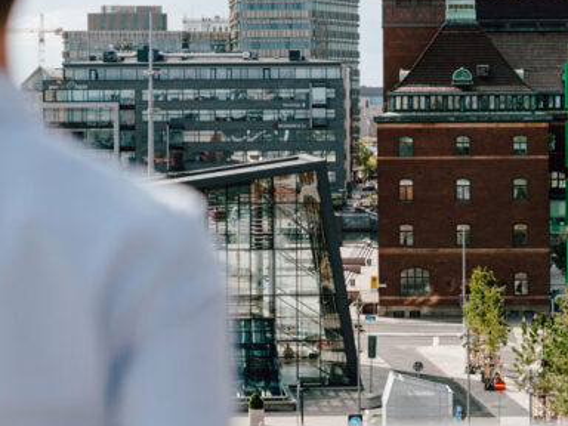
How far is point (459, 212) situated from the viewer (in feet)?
238

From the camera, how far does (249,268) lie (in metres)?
44.2

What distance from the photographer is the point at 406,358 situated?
61374mm

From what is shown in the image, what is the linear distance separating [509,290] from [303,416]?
30.1 meters

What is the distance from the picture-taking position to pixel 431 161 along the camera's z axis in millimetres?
72610

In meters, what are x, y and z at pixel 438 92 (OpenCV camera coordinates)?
(8.80, -6.85, 73.05)

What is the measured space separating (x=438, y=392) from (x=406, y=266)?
37444mm

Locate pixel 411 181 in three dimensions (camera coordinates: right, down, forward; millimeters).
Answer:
(7203, -1782, 72519)

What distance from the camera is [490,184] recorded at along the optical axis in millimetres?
72559

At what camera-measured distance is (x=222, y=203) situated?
142 feet

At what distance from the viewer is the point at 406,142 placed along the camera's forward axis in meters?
72.8

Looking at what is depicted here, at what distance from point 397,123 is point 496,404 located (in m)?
25.2

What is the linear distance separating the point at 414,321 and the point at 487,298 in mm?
13891

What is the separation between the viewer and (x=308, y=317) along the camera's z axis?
45.8m

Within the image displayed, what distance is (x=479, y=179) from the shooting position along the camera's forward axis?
7253 cm

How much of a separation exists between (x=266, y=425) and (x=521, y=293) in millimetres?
32113

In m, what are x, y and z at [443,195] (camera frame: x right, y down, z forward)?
(8.95, -0.95, 72.50)
